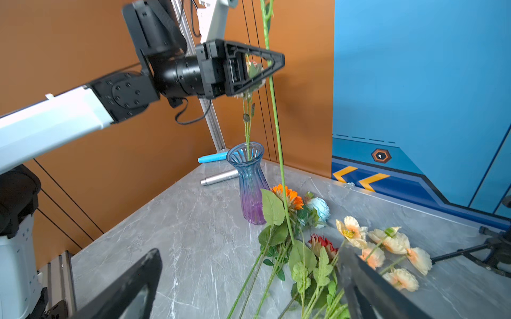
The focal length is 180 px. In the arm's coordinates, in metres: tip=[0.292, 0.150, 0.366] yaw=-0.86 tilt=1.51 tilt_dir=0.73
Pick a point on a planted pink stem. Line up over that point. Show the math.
Planted pink stem: at (247, 132)
Spot straight below the gripper: below the picture
Offset right in the picture ≈ -0.035 m
Offset up in the picture ≈ 0.409 m
Picture right, in the arm's axes = (cos(yaw), sin(yaw)) = (cos(-0.86), sin(-0.86)) = (0.652, -0.758)
Picture up, in the arm's axes = (-sin(yaw), cos(yaw)) = (0.758, 0.652)
Move = offset right · picture right + offset up · picture up = -0.035 · (0.652, -0.758) + 0.409 · (0.758, 0.652) = (0.287, 0.293) m
Target = tip + move = (0.292, 0.150) + (0.287, 0.293) = (0.579, 0.443) m
Length of the move = √(0.287² + 0.293²) = 0.410 m
Lined up before the move (within 0.02 m)? 0.410 ≥ 0.02, so no
